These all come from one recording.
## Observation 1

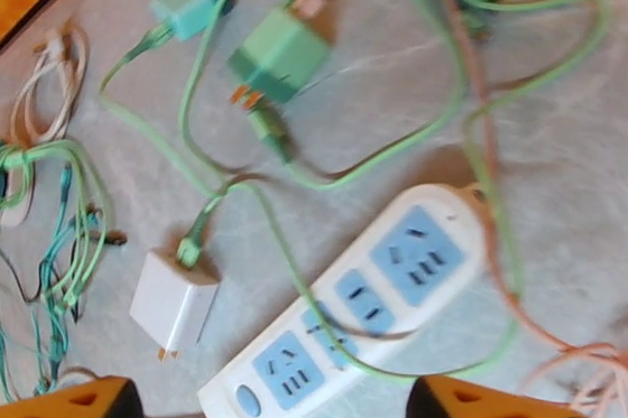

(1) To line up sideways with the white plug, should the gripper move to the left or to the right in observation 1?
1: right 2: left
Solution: 2
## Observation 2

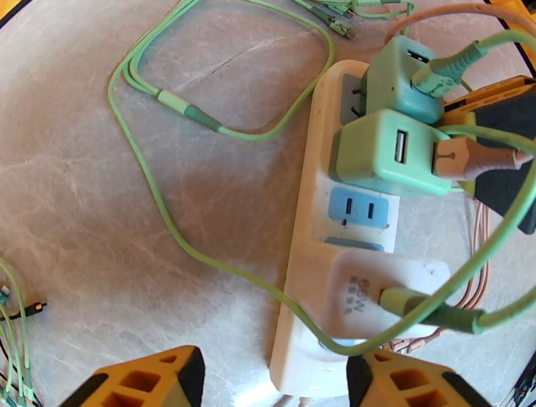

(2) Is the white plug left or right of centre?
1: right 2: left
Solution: 1
